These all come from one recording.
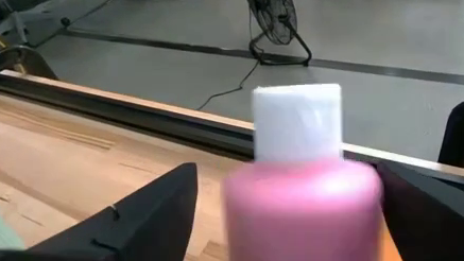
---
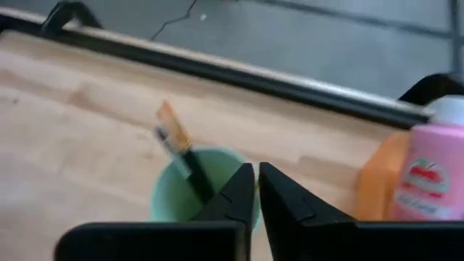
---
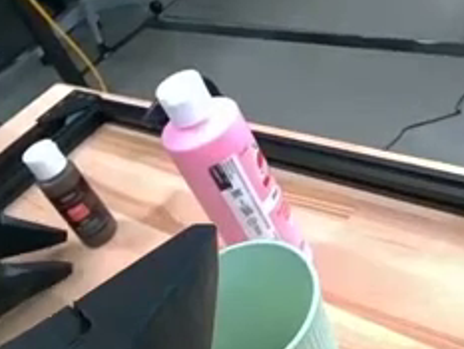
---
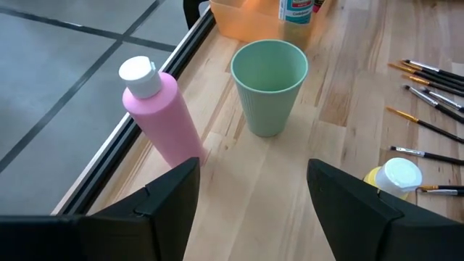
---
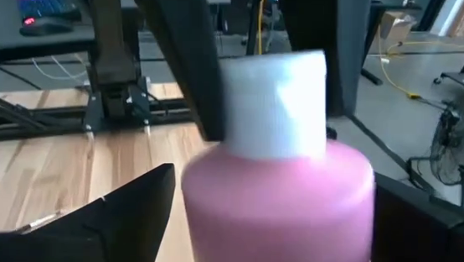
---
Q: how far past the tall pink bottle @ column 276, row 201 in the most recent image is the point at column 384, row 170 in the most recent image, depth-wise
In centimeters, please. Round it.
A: From the camera, the point at column 384, row 170 in the most recent image is more distant than the tall pink bottle @ column 276, row 201 in the most recent image by 174 cm.
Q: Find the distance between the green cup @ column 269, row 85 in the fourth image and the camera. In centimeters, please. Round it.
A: The picture puts the green cup @ column 269, row 85 in the fourth image at a depth of 32 cm.
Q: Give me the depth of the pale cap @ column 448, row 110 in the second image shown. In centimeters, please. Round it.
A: Looking through the camera, the pale cap @ column 448, row 110 in the second image shown is about 20 cm away.
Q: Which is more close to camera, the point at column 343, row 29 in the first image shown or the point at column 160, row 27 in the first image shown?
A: Of the point at column 343, row 29 in the first image shown and the point at column 160, row 27 in the first image shown, the one in front from the camera's view is the point at column 343, row 29 in the first image shown.
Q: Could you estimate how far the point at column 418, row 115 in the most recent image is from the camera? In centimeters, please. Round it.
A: Along the camera's viewing axis, the point at column 418, row 115 in the most recent image is 239 cm out.
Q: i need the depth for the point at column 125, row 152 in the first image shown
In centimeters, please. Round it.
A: The camera's distance to the point at column 125, row 152 in the first image shown comes out to 33 cm.
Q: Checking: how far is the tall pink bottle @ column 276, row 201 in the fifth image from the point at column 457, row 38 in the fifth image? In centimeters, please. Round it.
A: Taking depth into account, the tall pink bottle @ column 276, row 201 in the fifth image and the point at column 457, row 38 in the fifth image are 605 cm apart.
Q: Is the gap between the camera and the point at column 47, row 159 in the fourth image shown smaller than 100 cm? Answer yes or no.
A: No.
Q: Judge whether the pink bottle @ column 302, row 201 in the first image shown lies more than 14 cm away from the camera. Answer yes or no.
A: No.
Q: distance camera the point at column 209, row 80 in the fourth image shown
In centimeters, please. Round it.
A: From where the picture was taken, the point at column 209, row 80 in the fourth image shown is about 39 cm away.
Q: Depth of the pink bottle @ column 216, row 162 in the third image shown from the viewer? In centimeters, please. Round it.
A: The pink bottle @ column 216, row 162 in the third image shown sits 38 cm from the camera.
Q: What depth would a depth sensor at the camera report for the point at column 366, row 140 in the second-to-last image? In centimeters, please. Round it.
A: From the look of it, the point at column 366, row 140 in the second-to-last image is 31 cm from the camera.
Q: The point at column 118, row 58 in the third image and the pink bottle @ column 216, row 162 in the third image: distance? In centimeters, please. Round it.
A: The pink bottle @ column 216, row 162 in the third image lies at a distance from the point at column 118, row 58 in the third image of about 294 cm.
